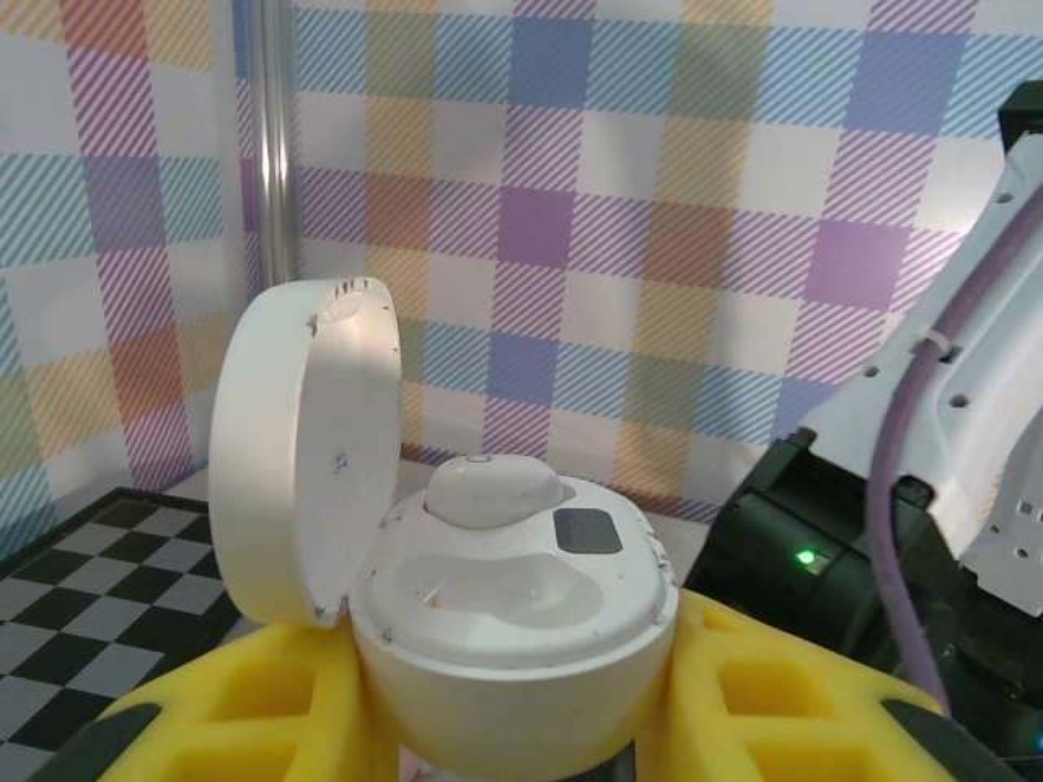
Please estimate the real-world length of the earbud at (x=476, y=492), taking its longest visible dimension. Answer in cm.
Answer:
1.9 centimetres.
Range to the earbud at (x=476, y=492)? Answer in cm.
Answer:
8.9 centimetres.
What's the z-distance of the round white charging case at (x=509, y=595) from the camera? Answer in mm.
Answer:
70 millimetres.
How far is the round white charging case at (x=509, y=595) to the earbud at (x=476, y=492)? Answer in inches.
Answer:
0.9 inches.
